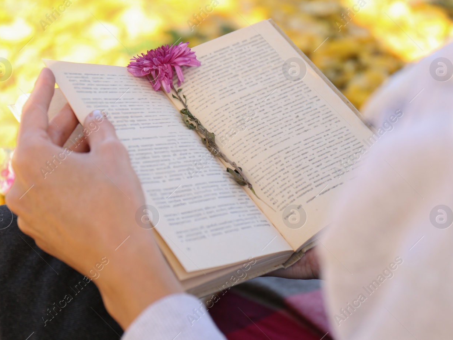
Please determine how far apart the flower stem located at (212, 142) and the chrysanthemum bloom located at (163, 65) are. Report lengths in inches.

Roughly 3.1in.

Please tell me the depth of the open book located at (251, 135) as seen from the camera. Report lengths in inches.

Roughly 16.3in from the viewpoint.

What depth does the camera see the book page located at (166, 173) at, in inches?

14.5in.

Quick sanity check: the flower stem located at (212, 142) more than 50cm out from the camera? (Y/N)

N

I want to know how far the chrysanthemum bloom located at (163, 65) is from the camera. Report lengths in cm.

43.3cm from the camera.

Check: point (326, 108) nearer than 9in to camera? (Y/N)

N

